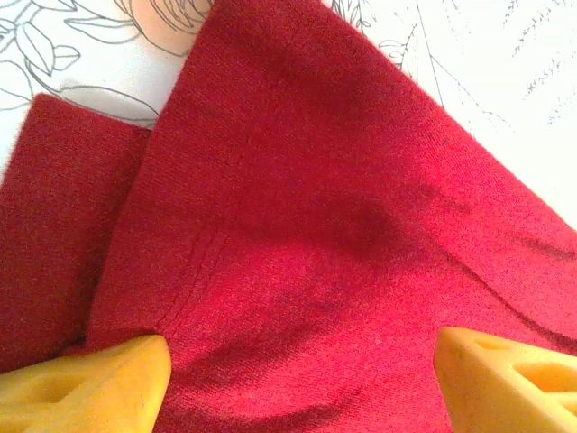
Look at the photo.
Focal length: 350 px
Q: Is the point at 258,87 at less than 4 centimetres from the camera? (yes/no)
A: no
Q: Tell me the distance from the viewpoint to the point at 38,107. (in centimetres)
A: 7.2 centimetres
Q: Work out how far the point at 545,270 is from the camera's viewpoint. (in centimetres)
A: 16.5 centimetres
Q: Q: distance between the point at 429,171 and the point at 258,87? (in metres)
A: 0.066 metres
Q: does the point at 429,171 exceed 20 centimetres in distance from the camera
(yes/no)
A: no
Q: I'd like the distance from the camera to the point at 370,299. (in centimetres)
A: 12.0 centimetres
